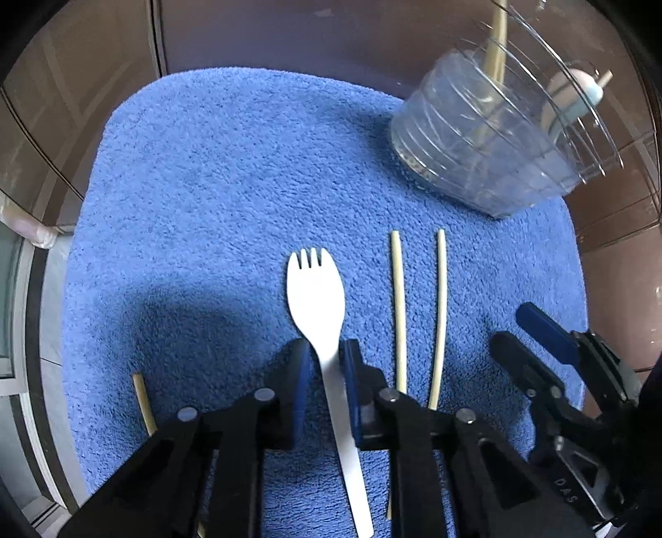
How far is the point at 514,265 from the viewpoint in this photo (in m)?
0.183

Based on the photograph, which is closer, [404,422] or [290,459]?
[404,422]

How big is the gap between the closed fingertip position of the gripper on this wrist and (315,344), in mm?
12

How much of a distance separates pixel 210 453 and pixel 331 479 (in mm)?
83

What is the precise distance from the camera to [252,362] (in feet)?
0.375

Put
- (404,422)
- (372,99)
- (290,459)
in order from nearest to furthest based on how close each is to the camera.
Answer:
(404,422) < (290,459) < (372,99)

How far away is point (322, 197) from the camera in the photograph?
0.466ft

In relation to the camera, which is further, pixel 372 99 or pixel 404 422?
pixel 372 99

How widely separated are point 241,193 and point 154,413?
0.128 m

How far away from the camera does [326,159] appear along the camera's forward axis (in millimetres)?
148

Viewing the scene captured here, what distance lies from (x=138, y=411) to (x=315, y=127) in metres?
0.204

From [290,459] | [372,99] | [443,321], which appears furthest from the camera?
[372,99]

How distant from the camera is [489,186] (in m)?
0.144

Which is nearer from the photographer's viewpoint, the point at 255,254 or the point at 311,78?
the point at 255,254

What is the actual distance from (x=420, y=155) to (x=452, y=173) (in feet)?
0.080

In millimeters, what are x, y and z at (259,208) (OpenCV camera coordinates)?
(-37, -38, 131)

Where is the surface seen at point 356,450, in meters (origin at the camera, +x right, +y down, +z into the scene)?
(0.015, 0.092, 0.113)

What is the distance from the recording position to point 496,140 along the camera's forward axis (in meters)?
0.105

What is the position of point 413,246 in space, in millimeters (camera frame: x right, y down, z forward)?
(53, -20, 152)

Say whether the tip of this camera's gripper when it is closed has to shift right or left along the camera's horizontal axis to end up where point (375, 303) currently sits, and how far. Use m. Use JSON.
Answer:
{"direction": "right", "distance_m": 0.026}

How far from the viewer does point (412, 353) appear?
0.454ft

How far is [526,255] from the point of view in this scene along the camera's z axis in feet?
0.633

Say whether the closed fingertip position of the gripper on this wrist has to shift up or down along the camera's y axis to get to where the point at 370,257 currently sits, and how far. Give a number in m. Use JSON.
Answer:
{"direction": "up", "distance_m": 0.047}

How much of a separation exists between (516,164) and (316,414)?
193 millimetres

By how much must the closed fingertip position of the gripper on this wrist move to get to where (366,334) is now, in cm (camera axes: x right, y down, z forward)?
(2.1, -0.5, 0.2)

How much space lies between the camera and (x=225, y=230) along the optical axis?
0.124 m

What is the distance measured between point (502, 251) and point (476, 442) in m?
0.181
